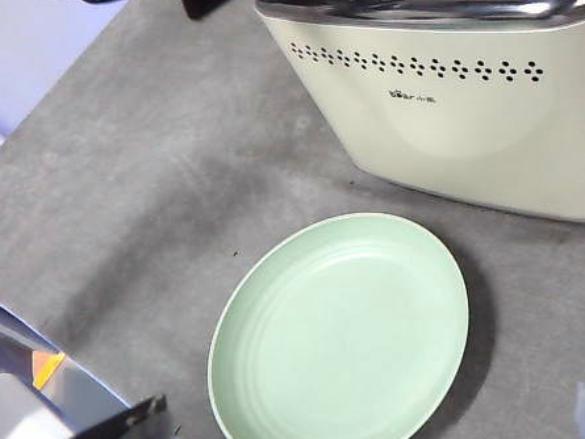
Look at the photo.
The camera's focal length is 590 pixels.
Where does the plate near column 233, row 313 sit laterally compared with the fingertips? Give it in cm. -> left 11.3 centimeters
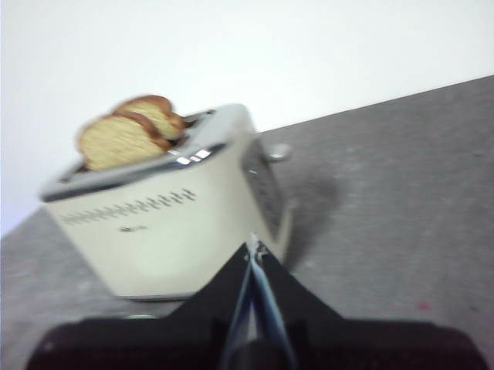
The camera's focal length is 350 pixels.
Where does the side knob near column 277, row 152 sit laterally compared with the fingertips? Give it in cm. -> right 2.8 centimeters
